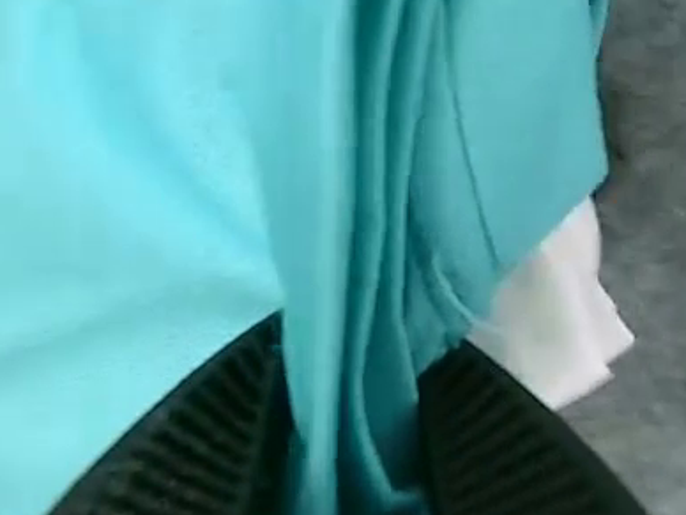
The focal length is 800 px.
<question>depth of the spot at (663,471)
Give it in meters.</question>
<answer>~0.208 meters</answer>
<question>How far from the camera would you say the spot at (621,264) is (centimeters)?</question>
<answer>~19.8 centimeters</answer>
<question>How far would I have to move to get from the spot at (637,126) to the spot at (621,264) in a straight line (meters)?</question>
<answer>~0.035 meters</answer>
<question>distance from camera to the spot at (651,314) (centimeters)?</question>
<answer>~19.9 centimeters</answer>
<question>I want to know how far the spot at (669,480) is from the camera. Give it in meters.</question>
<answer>~0.209 meters</answer>
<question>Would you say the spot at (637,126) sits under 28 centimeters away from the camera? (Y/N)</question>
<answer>Y</answer>
